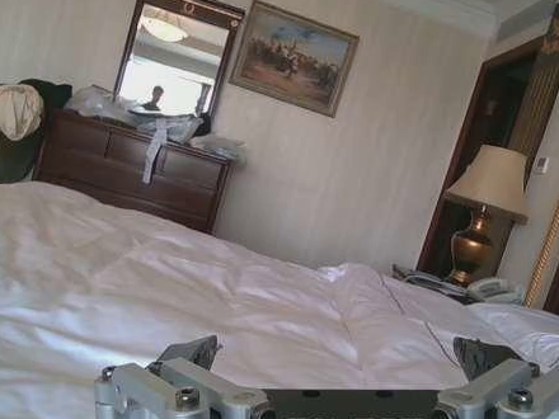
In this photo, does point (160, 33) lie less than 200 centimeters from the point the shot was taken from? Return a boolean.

False

